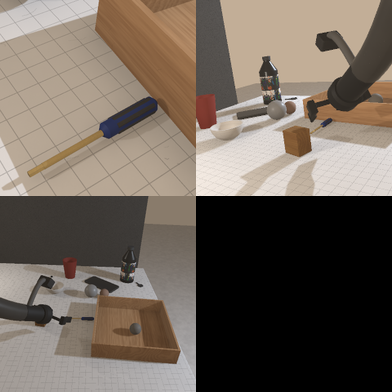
[INFO] depth of the spot at <28, 64> (cm): 26.3
[INFO] depth of the screwdriver at <106, 130> (cm): 22.0
[INFO] depth of the spot at <153, 166> (cm): 22.0
[INFO] depth of the spot at <107, 169> (cm): 21.5
[INFO] depth of the spot at <129, 40> (cm): 25.6
